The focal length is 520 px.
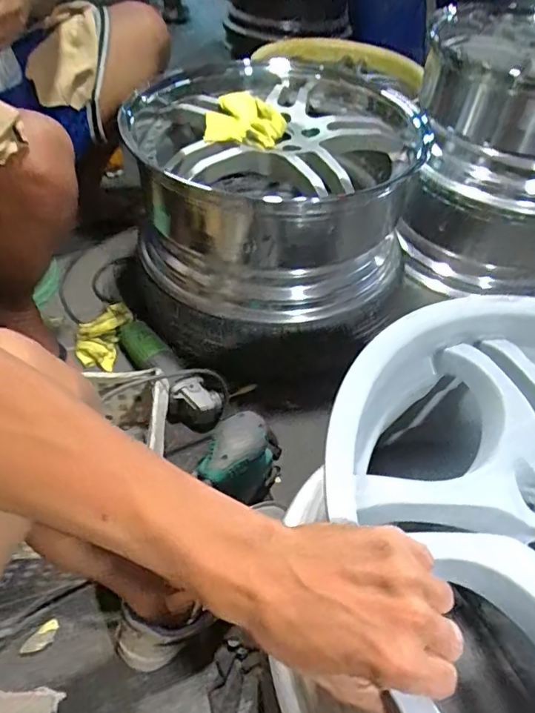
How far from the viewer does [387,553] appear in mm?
273

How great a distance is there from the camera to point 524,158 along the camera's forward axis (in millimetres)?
1022

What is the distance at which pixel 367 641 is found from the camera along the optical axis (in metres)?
0.253

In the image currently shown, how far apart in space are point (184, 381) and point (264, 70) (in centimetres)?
63.0

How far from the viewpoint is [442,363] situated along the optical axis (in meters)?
0.498

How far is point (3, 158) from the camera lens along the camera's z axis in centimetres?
59.4

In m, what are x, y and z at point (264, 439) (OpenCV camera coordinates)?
(-0.004, 0.117, 0.739)

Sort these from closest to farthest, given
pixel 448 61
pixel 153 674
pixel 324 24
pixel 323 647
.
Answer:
pixel 323 647 → pixel 153 674 → pixel 448 61 → pixel 324 24

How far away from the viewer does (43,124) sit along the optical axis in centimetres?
60.9

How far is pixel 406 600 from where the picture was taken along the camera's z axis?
25.8 centimetres

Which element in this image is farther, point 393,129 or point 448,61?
point 448,61

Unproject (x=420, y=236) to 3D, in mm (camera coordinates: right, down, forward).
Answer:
(357, -281, 1216)

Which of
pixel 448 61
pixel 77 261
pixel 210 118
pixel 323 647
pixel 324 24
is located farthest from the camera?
pixel 324 24

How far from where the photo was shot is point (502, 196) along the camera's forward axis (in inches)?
42.61

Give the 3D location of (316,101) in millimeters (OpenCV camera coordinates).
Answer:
(102, -529, 1081)

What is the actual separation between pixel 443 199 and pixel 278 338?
0.535m

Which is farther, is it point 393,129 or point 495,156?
point 495,156

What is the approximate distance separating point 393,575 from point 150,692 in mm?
499

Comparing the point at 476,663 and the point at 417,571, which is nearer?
the point at 417,571

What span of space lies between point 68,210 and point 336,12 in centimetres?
171.6

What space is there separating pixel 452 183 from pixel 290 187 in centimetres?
41.5

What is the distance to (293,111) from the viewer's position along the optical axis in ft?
3.068

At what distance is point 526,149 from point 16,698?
112.2 centimetres
